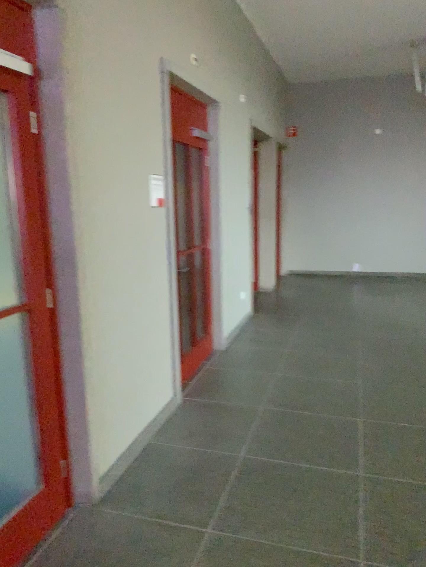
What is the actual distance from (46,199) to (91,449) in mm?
1280

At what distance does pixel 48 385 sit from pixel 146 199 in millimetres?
1334

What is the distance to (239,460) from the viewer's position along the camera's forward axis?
2.80 metres

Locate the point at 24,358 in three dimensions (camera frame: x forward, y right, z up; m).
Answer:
(2.04, -0.81, -0.35)

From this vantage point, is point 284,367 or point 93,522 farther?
point 284,367

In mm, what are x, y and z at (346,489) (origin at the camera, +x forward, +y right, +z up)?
(2506, 713, -1132)

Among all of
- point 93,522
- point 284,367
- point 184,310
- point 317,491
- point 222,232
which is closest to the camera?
point 93,522

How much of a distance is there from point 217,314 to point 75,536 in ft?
9.04

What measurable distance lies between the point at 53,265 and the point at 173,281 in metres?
1.33

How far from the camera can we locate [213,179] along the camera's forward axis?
4414mm

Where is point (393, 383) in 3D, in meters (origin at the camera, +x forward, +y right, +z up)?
(3.89, 1.49, -0.88)

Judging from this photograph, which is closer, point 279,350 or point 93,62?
point 93,62

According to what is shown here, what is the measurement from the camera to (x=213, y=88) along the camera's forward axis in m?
4.19

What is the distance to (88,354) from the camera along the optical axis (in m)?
2.39

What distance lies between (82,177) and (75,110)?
0.30 m

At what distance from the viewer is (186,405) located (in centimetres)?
355

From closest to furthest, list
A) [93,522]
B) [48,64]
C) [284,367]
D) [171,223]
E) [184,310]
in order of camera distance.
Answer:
[48,64], [93,522], [171,223], [184,310], [284,367]

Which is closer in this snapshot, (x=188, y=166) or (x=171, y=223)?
(x=171, y=223)

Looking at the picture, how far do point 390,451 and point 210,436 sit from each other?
1.12 meters

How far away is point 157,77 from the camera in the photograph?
3.07 metres

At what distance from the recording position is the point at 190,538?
7.15 ft

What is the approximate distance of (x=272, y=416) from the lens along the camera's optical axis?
335cm

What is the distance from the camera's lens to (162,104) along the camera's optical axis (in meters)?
3.14
